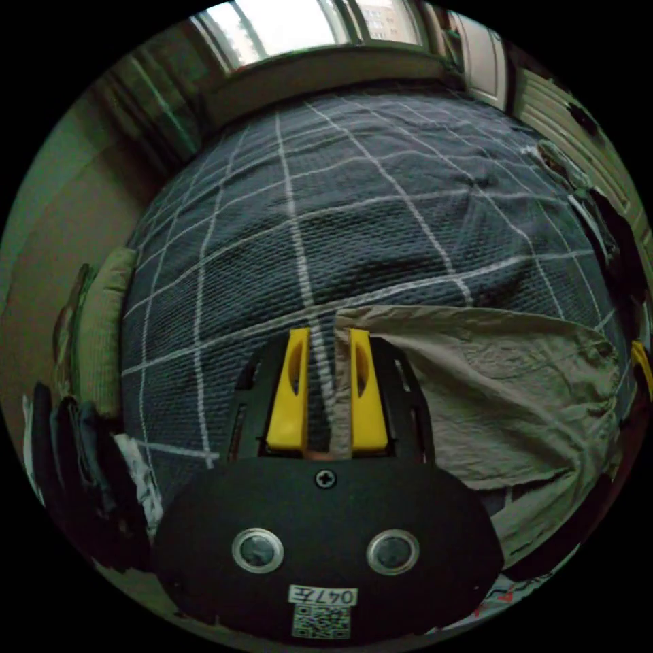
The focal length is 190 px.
true distance the point at (x=214, y=439) to the point at (x=462, y=471): 33 cm
the point at (x=214, y=439) depth value: 23 cm
est. distance the point at (x=369, y=265) to the point at (x=330, y=449): 24 cm
